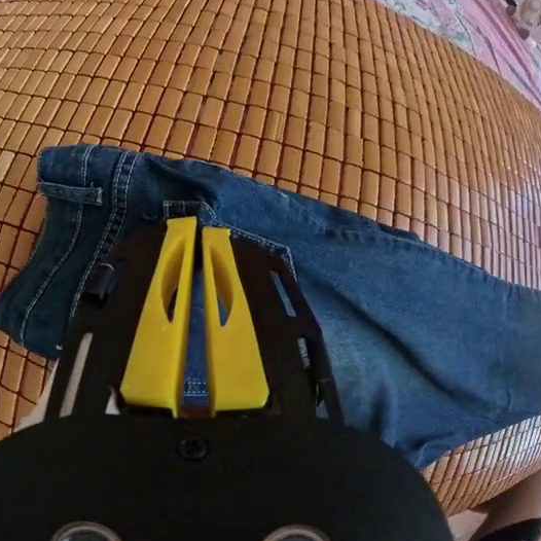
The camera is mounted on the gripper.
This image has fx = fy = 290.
1. If I'm looking through this camera, how far away is the surface at (6, 82)? No need to be exact. Reply in plain English.
233 mm.
2. If I'm looking through this camera, how far away is the surface at (283, 354)? No need to be exact. Reply in plain English.
77 mm.
3. If I'm looking through this camera, how far away is the surface at (377, 160)? No need to be exact. Reply in plain English.
362 mm.
4. If I'm looking through this camera, how far away is the surface at (429, 26)? No need to be exact. Reply in plain English.
492 mm.
